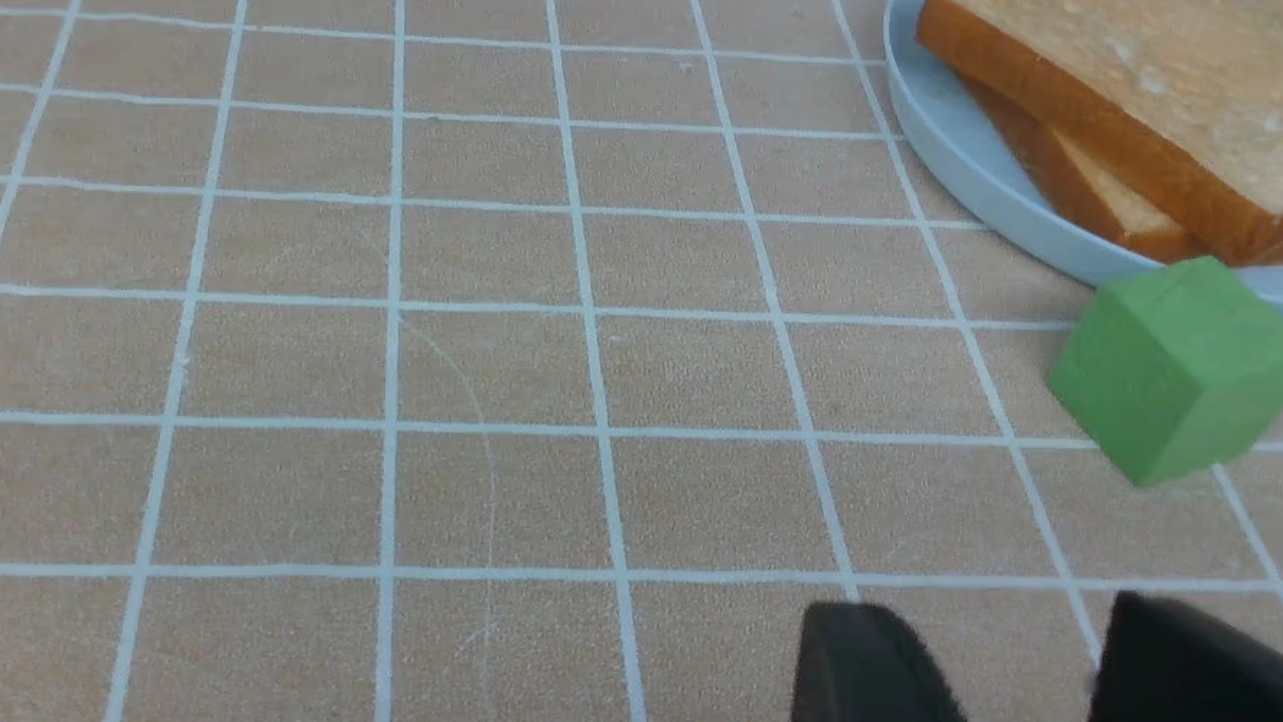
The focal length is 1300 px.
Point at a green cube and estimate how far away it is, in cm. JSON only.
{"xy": [1181, 368], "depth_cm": 27.7}
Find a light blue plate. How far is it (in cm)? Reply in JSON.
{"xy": [937, 132], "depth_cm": 35.1}
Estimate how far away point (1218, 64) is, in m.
0.36
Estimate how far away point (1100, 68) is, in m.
0.35
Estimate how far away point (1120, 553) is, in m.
0.28
